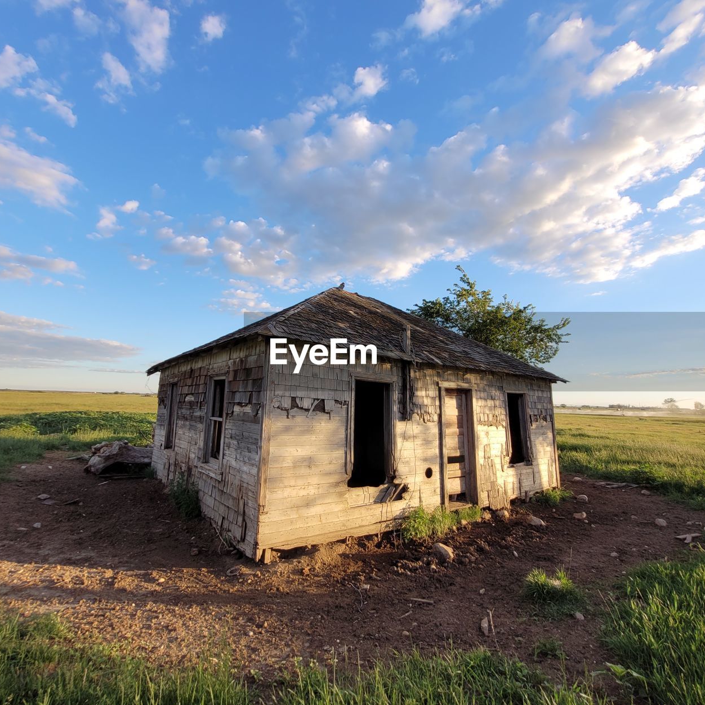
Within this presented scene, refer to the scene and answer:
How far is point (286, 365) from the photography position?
6.08 meters

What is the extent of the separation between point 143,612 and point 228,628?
110cm

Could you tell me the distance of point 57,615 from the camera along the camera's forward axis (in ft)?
12.9

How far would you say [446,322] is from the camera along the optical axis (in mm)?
21805

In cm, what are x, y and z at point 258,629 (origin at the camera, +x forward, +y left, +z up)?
(411, 106, -313)

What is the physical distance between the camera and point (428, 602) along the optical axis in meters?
4.91

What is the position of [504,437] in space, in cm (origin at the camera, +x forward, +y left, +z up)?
(965, -402, -228)

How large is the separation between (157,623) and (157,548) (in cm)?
278

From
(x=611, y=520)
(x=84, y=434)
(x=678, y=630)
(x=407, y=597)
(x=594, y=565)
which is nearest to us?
(x=678, y=630)

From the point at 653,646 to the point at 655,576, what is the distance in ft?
8.21

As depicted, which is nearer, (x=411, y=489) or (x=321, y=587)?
(x=321, y=587)

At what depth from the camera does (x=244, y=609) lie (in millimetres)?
4528

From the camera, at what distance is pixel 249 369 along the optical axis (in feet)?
21.2

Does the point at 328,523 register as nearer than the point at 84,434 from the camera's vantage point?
Yes

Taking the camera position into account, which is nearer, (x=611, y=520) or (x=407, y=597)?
(x=407, y=597)

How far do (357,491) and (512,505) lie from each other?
17.3ft

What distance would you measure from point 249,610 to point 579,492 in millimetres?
10737

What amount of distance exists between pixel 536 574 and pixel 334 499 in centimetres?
322

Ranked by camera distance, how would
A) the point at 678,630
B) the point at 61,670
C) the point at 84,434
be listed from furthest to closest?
the point at 84,434 > the point at 678,630 > the point at 61,670

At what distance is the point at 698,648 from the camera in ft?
10.5

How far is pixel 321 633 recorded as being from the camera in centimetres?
413

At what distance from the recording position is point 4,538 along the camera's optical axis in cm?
650

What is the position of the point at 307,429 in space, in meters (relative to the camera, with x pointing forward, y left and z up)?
(6.20, 0.77, -1.32)
